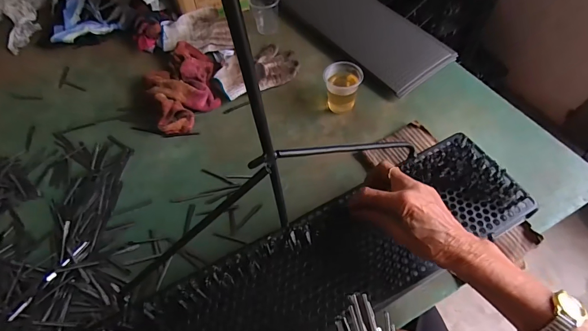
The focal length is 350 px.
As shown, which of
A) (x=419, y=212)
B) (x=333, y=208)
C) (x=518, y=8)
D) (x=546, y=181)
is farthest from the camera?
(x=518, y=8)

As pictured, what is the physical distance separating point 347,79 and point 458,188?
268 millimetres

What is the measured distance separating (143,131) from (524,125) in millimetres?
683

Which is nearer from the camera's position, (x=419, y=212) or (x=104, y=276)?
(x=419, y=212)

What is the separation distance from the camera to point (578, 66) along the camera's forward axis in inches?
47.15

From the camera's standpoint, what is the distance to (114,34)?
795 millimetres

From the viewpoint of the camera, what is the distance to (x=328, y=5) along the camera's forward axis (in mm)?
818

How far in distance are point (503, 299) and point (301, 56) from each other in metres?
0.56

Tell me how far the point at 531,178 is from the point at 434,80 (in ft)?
0.79

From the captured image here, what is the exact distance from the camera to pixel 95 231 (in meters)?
0.53

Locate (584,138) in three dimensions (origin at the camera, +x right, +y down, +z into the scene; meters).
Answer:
(1.071, -0.099, 1.281)

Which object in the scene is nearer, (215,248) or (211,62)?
(215,248)

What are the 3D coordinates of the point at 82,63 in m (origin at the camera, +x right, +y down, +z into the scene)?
(-0.458, -0.221, 0.754)

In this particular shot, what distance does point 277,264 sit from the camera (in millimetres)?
427

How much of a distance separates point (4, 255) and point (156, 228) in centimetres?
21.8

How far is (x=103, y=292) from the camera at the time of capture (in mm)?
473

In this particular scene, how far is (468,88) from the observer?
2.179ft

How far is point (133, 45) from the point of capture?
2.533ft

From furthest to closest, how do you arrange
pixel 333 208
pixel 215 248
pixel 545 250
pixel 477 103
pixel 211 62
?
pixel 545 250 → pixel 211 62 → pixel 477 103 → pixel 215 248 → pixel 333 208

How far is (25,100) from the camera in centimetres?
68.9

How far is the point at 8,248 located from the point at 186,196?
0.27m

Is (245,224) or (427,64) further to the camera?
(427,64)

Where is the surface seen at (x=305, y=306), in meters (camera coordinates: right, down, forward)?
(0.013, 0.165, 0.405)
